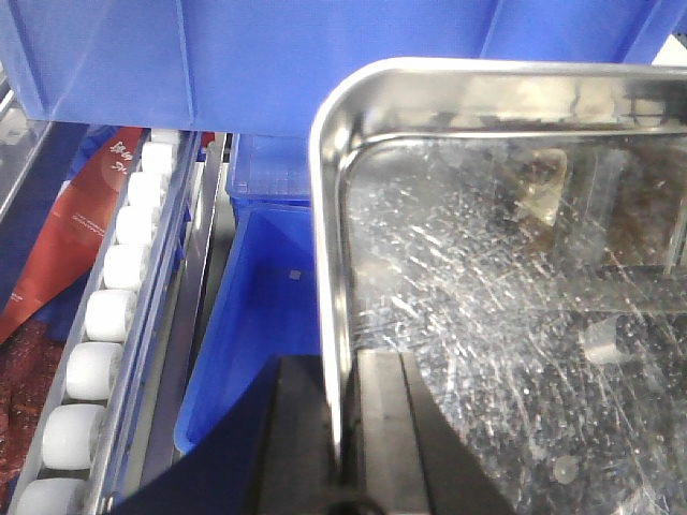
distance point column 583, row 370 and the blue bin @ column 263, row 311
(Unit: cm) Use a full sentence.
Measured in 3D, the distance from point column 583, row 370 to the blue bin @ column 263, row 311 is 74.5 centimetres.
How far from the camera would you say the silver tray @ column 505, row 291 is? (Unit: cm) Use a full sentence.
The distance from the camera to the silver tray @ column 505, row 291 comes out to 17.3 centimetres.
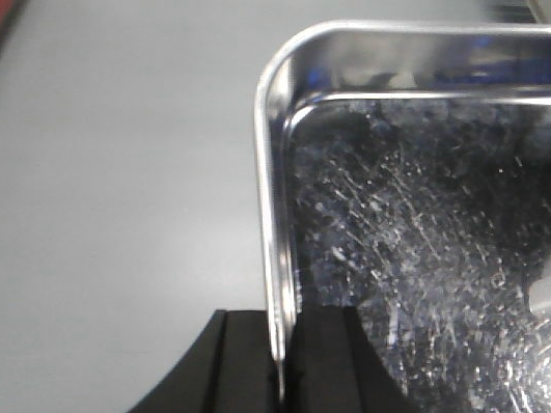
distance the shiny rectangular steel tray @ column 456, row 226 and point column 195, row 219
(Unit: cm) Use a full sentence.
Measured in 3D, the distance from the shiny rectangular steel tray @ column 456, row 226 to point column 195, row 219 is 102.2 centimetres.
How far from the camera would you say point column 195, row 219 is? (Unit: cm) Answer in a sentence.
The distance from the camera to point column 195, row 219 comes out to 114.7 centimetres.
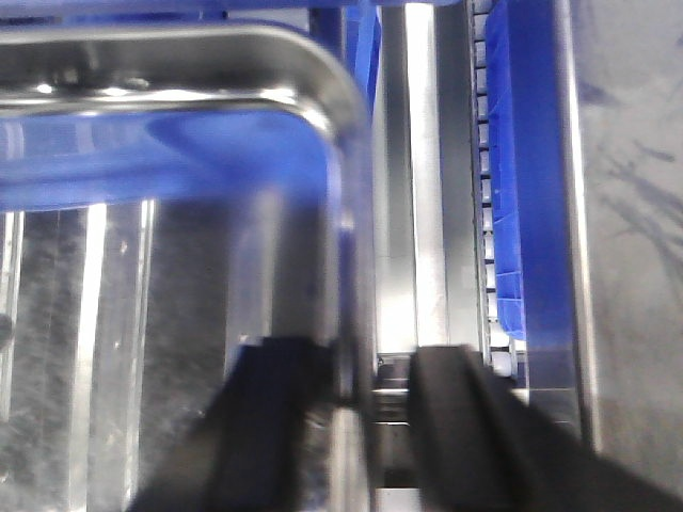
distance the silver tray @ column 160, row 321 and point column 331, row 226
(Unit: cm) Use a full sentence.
Measured in 3D, the distance from the silver tray @ column 160, row 321 to point column 331, row 226 is 7.0 centimetres.
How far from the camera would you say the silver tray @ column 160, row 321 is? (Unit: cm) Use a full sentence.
The distance from the camera to the silver tray @ column 160, row 321 comes out to 16.8 centimetres.
